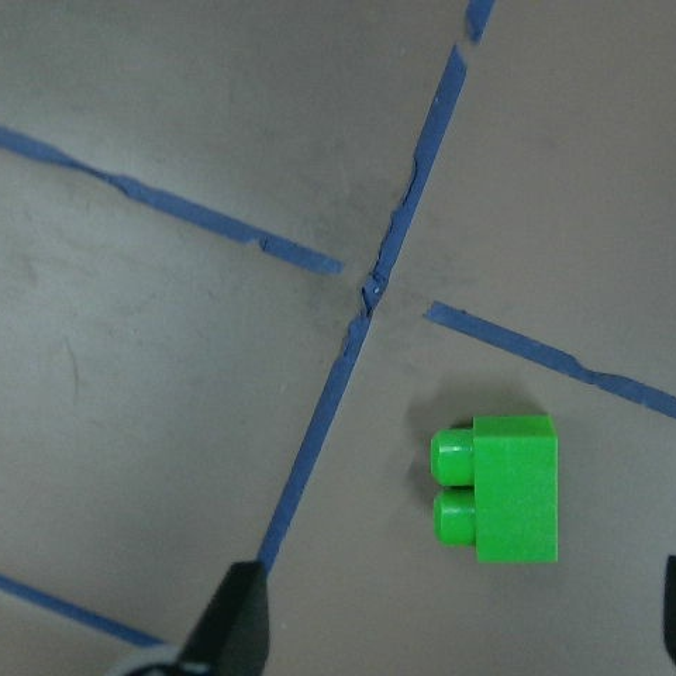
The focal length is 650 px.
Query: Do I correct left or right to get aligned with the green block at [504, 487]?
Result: right
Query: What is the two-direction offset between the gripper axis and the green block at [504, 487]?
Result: 28 millimetres right / 21 millimetres down
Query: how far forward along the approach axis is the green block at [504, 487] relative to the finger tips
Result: 131 millimetres
